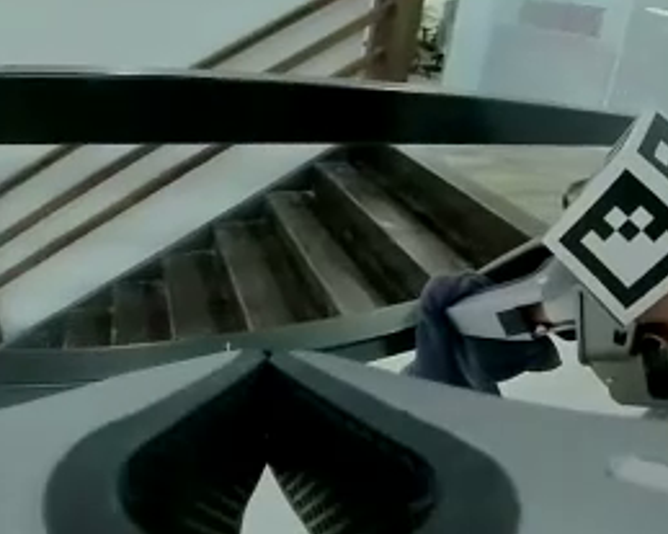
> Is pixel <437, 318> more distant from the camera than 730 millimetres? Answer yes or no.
no
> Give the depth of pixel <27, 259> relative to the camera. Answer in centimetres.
approx. 146.7 centimetres
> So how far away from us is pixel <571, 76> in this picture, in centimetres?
approx. 258.1 centimetres
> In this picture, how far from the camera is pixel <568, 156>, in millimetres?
approx. 2125 millimetres
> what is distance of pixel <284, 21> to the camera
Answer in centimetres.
approx. 133.8 centimetres
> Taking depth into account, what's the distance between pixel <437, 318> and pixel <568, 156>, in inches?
approx. 91.5 inches
